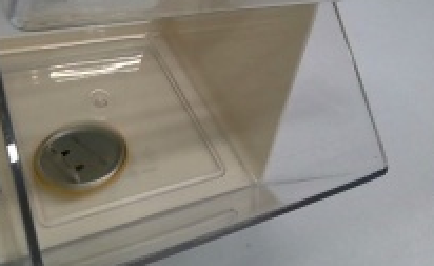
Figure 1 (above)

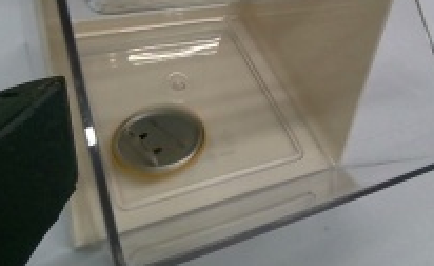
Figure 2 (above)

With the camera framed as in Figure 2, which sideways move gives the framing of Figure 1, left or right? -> right
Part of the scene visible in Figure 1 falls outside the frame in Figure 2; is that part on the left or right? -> right
